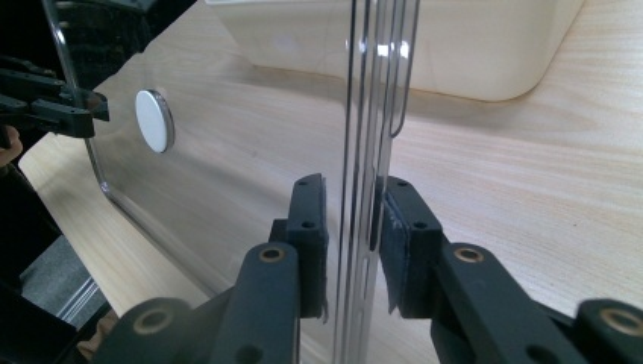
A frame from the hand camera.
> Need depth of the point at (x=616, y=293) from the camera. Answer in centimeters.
13.2 centimeters.
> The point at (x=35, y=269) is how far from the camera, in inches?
56.4 inches.
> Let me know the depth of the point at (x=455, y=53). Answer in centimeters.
19.0 centimeters.
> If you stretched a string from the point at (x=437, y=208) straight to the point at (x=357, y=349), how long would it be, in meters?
0.091 meters.
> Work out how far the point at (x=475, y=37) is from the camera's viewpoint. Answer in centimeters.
17.4 centimeters.
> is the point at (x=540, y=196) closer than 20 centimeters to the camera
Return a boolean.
True
